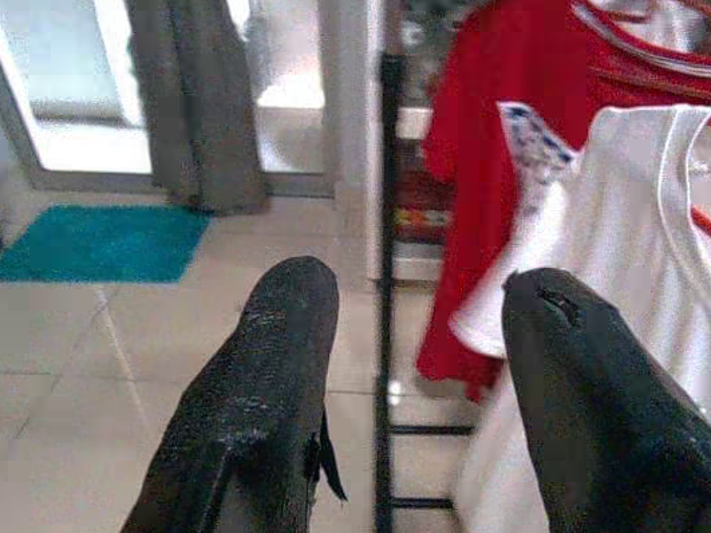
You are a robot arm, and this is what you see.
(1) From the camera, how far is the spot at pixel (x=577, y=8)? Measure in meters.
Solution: 0.500
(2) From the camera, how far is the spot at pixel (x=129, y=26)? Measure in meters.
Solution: 1.190
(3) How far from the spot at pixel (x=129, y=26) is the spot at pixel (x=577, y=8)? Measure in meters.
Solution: 1.027
